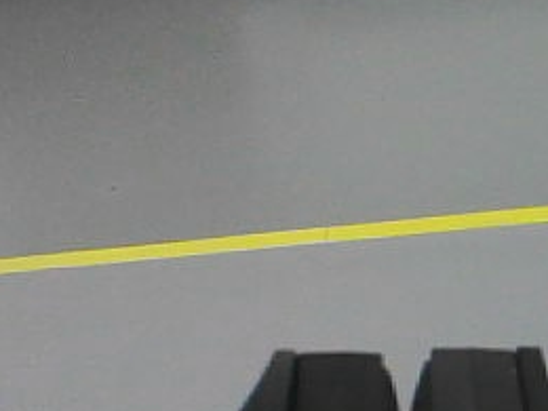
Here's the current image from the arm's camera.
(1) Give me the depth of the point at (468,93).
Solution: 231.8 centimeters
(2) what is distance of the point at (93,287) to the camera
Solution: 183.5 centimeters
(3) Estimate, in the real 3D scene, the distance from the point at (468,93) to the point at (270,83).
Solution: 49.6 centimeters
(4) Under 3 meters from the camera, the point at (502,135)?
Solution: yep
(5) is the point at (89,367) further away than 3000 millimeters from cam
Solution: nope
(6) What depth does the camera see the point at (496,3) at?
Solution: 279.3 centimeters
